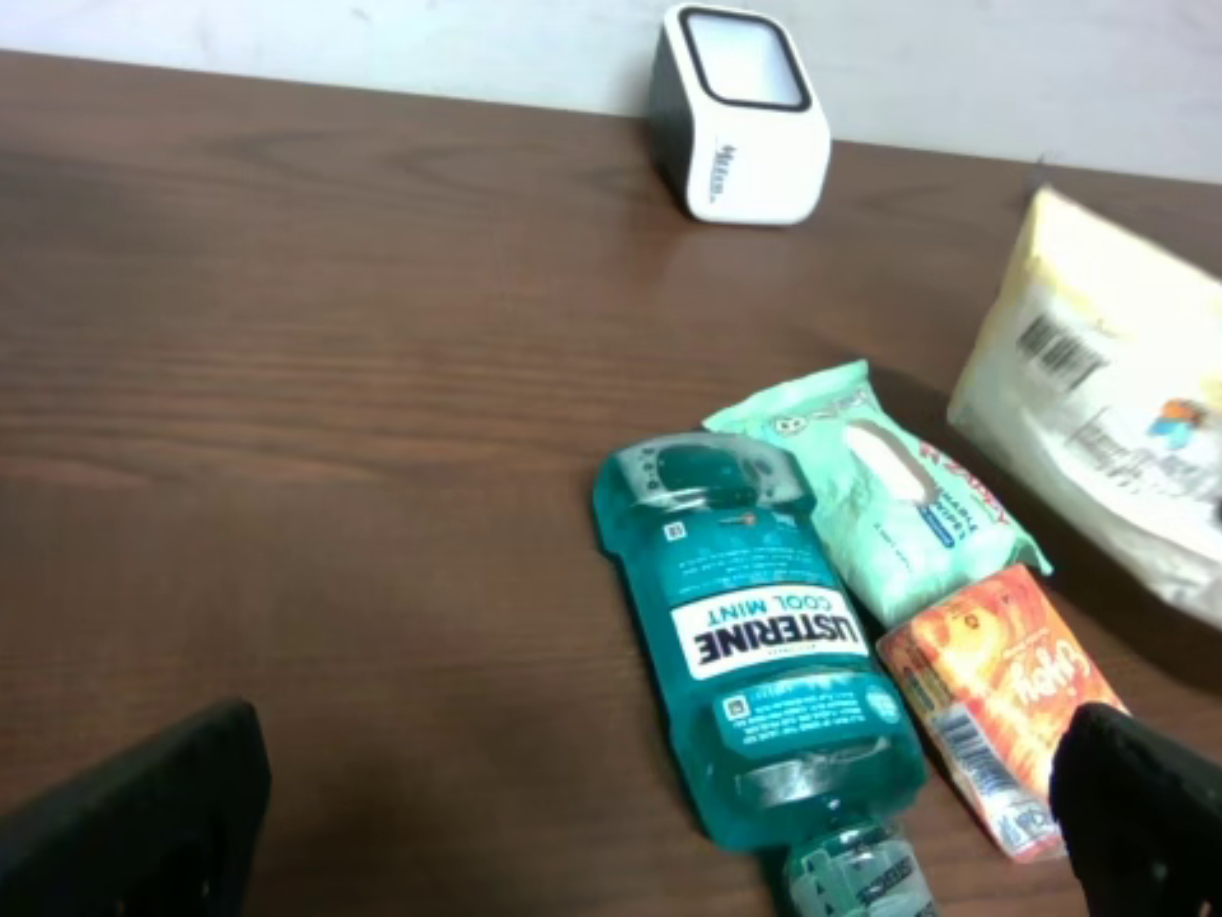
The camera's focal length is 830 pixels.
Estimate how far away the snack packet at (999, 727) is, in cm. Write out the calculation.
True size ≈ 5.3 cm
Opposite edges: (947, 764), (1093, 662)
Size in pixels = √((1093 - 947)² + (764 - 662)²) = 178 px
Distance from the camera = focal length × true size / size in pixels = 830 × 5.3 / 178 = 24.7 cm
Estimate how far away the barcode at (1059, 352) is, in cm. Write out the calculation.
True size ≈ 2.5 cm
Opposite edges: (1027, 329), (1088, 374)
Size in pixels = √((1088 - 1027)² + (374 - 329)²) = 76 px
Distance from the camera = focal length × true size / size in pixels = 830 × 2.5 / 76 = 27.3 cm
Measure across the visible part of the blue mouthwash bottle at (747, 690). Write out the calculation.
True size ≈ 6.1 cm
Opposite edges: (671, 721), (867, 642)
Size in pixels = √((867 - 671)² + (721 - 642)²) = 211 px
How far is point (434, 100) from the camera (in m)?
0.54
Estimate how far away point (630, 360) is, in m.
0.38
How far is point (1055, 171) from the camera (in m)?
0.70
